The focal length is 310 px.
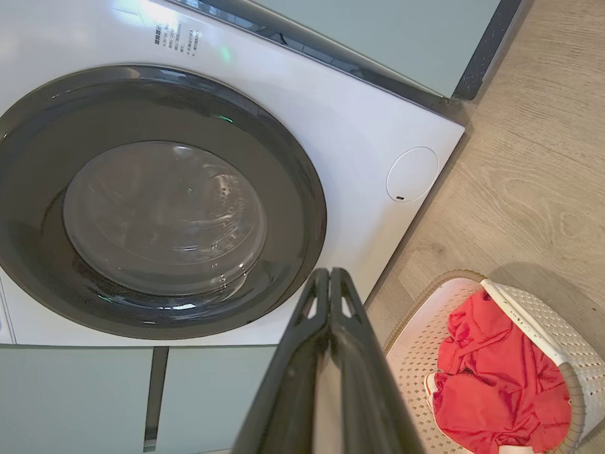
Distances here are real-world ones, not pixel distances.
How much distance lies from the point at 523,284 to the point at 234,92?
20.30 inches

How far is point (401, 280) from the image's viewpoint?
0.74 m

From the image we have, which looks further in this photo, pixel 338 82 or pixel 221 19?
pixel 338 82

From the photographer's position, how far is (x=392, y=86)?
510 mm

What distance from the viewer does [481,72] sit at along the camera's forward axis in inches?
20.58

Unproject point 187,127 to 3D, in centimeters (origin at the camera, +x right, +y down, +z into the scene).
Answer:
(-15.7, -13.6, 43.5)

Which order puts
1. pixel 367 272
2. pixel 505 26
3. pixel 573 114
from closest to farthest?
1. pixel 573 114
2. pixel 505 26
3. pixel 367 272

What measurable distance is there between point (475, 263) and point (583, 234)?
0.18 metres

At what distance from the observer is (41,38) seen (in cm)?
38.0

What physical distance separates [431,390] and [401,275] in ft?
0.91

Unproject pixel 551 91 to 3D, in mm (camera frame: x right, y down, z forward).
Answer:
(412, -226, 473)

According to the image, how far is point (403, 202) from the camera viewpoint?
615mm

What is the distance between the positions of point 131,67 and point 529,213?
1.987 ft

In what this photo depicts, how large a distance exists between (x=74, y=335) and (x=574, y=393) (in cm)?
76.0

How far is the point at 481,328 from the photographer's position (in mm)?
415

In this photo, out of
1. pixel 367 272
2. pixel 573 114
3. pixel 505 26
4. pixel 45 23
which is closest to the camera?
pixel 45 23

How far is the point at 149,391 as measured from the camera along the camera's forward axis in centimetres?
76.0

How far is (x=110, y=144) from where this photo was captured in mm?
441

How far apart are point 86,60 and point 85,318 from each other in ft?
1.34

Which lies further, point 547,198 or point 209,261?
point 209,261

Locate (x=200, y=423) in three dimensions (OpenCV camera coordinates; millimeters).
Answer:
(-288, 556, 894)

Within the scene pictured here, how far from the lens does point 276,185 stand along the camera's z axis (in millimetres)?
507

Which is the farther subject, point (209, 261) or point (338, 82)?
point (209, 261)
